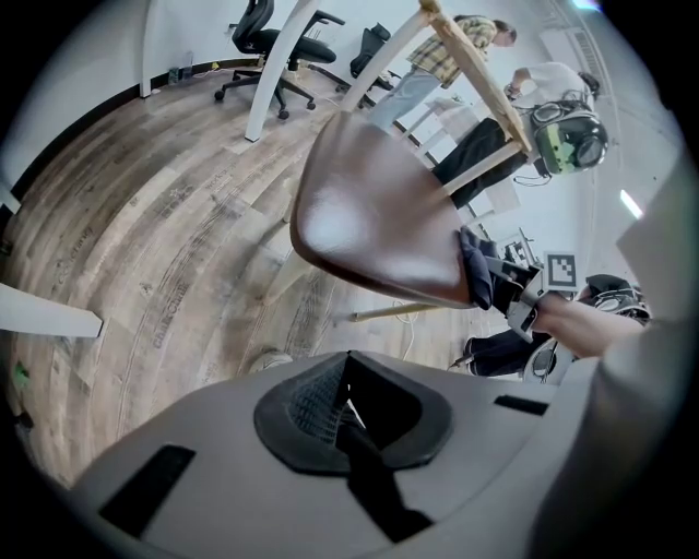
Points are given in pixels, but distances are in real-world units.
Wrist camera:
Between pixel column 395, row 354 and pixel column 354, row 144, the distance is 74.5 cm.
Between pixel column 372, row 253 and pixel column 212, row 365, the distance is 48.5 cm.
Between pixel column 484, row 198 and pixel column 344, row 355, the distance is 359.9 cm.
